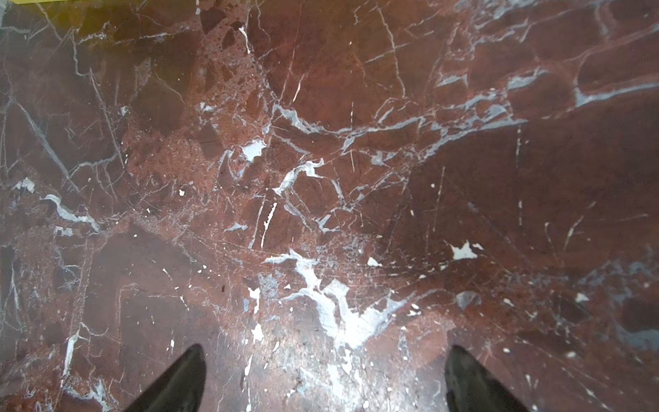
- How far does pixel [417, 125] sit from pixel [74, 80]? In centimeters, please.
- 39.9 centimeters
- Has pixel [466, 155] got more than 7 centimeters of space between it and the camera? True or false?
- True
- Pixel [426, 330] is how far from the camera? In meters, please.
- 0.158 meters
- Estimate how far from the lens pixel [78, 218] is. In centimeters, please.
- 28.9 centimeters
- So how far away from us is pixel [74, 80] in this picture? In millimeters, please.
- 322 millimeters
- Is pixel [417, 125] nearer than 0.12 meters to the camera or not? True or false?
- False
